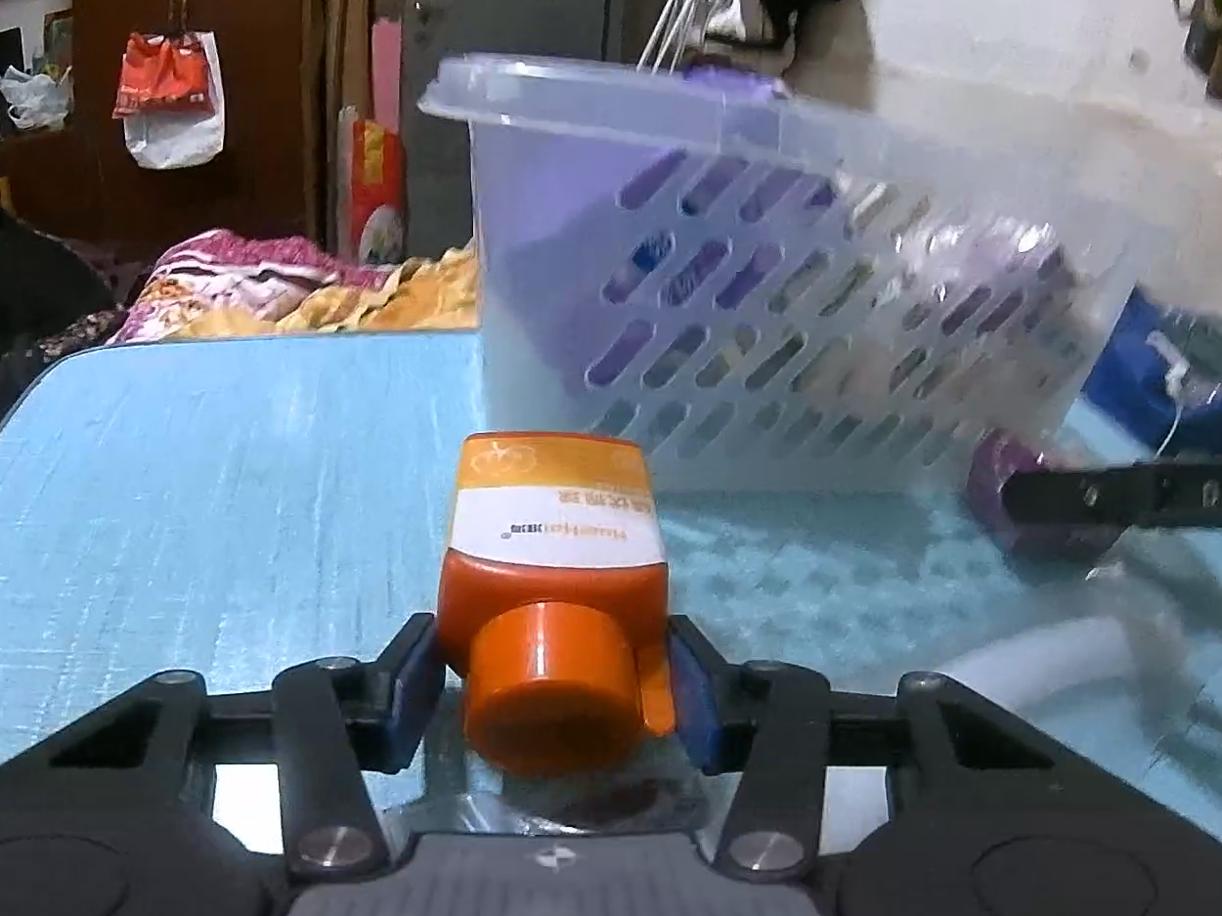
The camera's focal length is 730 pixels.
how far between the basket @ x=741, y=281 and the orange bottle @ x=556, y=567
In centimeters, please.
It's about 11.2cm.
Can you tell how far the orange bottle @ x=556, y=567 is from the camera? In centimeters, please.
Approximately 13.7cm.
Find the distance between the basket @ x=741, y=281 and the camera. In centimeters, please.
It's 20.2cm away.
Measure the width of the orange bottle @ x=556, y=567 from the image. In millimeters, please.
45mm
